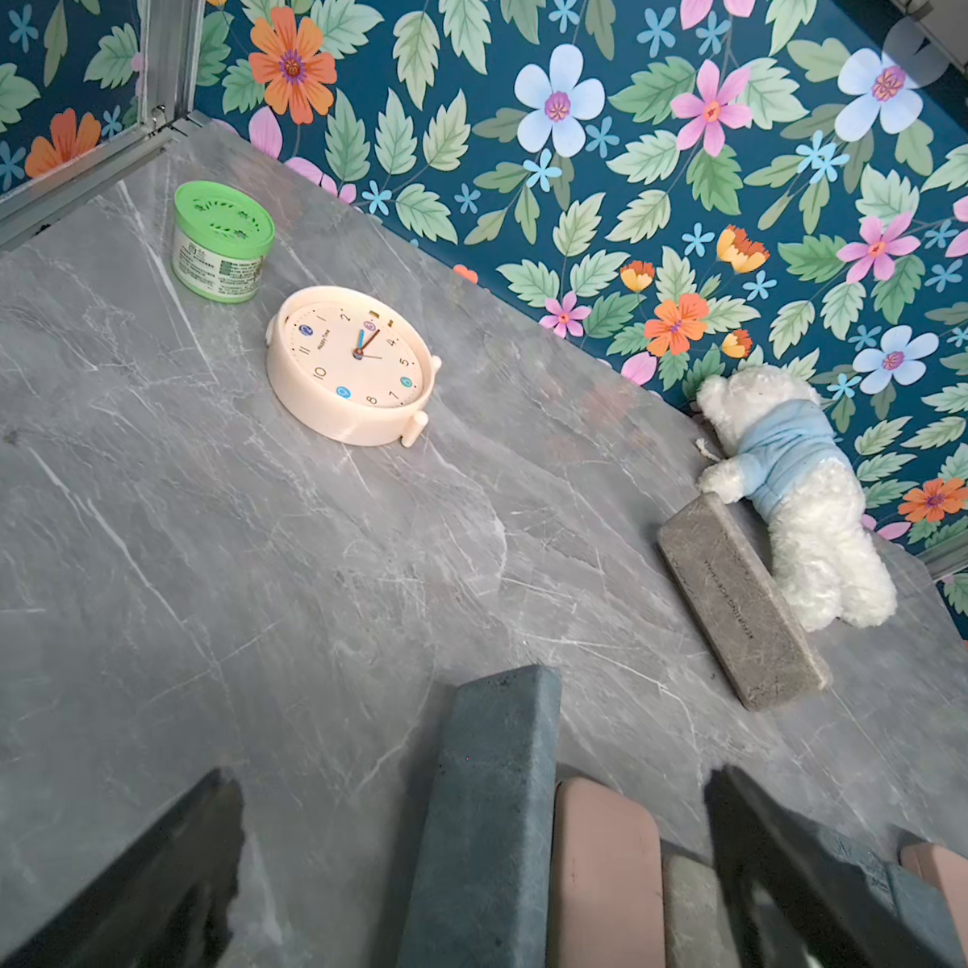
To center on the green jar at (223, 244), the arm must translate left.
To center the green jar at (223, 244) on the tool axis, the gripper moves 19 centimeters to the left and 6 centimeters up.
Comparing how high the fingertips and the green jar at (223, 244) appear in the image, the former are lower.
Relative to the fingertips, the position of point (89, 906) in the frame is lower.
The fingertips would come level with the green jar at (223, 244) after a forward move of 35 centimeters.
